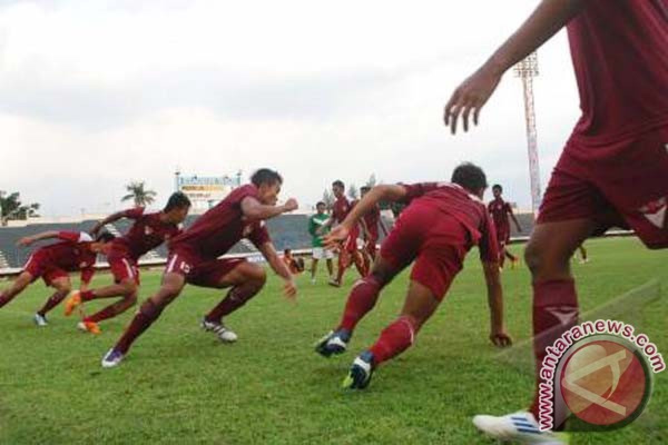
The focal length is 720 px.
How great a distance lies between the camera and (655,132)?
262 centimetres

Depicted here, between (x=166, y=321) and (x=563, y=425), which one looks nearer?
(x=563, y=425)

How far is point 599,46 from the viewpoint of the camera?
2695 millimetres

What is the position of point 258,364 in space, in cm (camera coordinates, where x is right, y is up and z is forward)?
(-58, -109, 554)

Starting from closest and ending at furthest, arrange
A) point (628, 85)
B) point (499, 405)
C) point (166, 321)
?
1. point (628, 85)
2. point (499, 405)
3. point (166, 321)

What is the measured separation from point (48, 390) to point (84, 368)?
0.91 meters

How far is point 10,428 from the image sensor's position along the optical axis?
3885 millimetres

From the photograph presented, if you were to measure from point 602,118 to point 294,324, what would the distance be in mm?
5708

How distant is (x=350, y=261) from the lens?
15773 millimetres

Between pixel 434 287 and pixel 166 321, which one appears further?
pixel 166 321

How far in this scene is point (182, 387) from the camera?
479 cm

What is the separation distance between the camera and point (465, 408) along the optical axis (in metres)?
3.75

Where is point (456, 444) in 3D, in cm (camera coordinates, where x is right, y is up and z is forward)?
(53, -96, 313)

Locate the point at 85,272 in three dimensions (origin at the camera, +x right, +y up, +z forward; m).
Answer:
(-3.89, -0.79, 11.27)

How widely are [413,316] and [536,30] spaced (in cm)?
249

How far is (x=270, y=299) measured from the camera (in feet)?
39.3

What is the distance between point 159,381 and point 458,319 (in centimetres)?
352

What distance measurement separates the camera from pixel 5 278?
127 ft

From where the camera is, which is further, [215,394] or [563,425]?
[215,394]

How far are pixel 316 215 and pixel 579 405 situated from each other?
16.0 meters

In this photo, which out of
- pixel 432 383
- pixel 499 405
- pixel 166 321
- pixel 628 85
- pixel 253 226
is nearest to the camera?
pixel 628 85

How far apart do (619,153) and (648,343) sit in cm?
79

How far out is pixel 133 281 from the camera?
29.2ft
